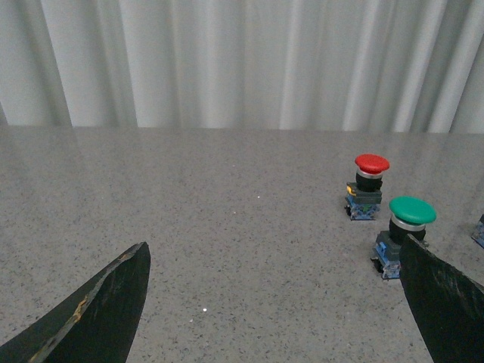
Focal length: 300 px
1. Is the red button at [370, 162] beyond where the jaws end up after a 20 in advance along their pointing direction?
no
2. Right or left: which way to slide the gripper toward the red button at [370, 162]?
right
3. Compared with the jaws, is the green button at [411, 209] on the left or the right?
right
4. Estimate how much forward motion is left before the fingertips draw even with the green button at [411, 209].
5.7 in
